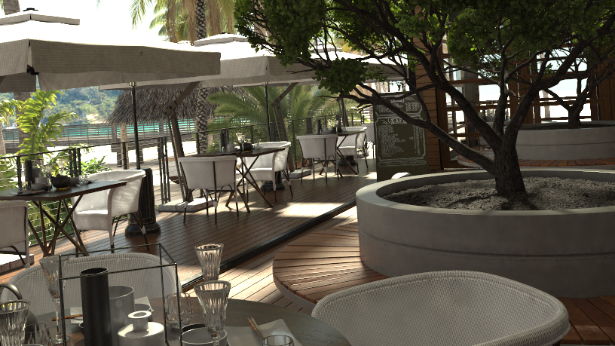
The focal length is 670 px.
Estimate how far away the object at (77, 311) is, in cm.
202.1
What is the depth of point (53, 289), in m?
1.803
